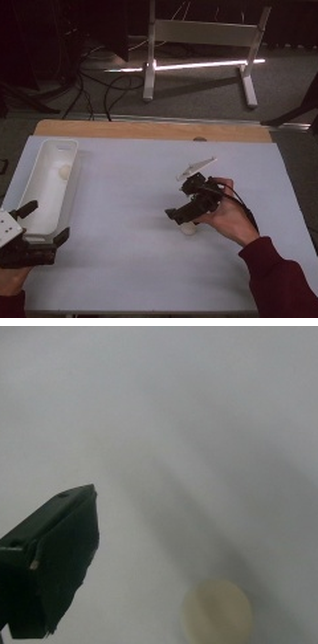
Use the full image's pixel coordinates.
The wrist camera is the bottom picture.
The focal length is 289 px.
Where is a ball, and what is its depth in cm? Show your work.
Pixel: (216, 612)
Endpoints: (182, 610), (252, 610)
Size in pixels = 252 − 182 = 70 px
Real size ≈ 3.7 cm
Distance = focal length × real size ÷ size in pixels = 289 × 3.7 ÷ 70 = 15.3 cm
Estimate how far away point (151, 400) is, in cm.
22.9
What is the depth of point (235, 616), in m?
0.145
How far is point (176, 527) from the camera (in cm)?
19.7
